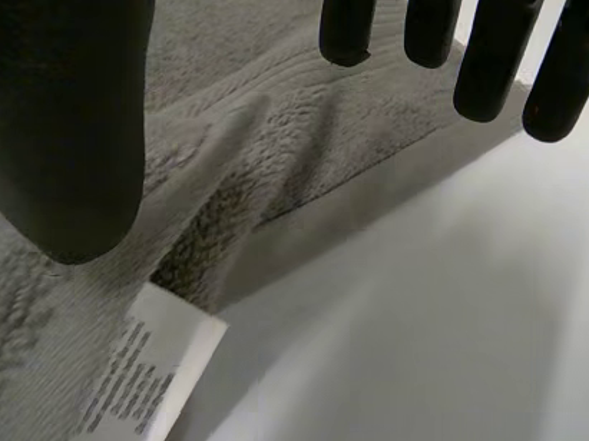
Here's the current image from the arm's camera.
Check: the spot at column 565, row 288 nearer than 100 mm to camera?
no
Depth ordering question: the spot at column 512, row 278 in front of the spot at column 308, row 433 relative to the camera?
no
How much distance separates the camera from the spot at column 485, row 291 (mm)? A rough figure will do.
Relative to the camera, the spot at column 485, row 291 sits at a depth of 219 mm.
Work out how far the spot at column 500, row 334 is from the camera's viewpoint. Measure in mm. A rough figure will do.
The scene depth at the spot at column 500, row 334 is 206 mm.
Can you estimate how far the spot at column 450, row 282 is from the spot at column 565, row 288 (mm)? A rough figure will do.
Measured in 3D, the distance from the spot at column 565, row 288 to the spot at column 450, row 282 is 48 mm.
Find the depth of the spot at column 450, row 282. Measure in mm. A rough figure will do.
The photo places the spot at column 450, row 282 at a depth of 220 mm.
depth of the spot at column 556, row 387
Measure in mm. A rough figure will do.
The spot at column 556, row 387 sits 192 mm from the camera.
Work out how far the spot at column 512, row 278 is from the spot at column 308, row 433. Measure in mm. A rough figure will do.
The spot at column 512, row 278 and the spot at column 308, row 433 sit about 104 mm from each other.
